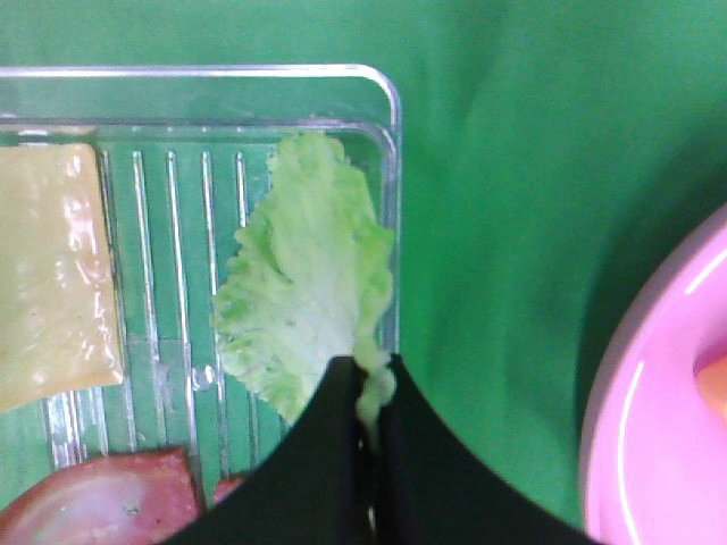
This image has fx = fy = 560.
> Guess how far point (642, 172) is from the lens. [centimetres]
16.9cm.
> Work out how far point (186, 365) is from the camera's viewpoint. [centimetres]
19.3cm.
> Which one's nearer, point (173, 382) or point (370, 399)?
Point (370, 399).
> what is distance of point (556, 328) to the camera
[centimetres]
18.2cm.
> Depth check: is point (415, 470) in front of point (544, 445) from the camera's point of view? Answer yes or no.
Yes.
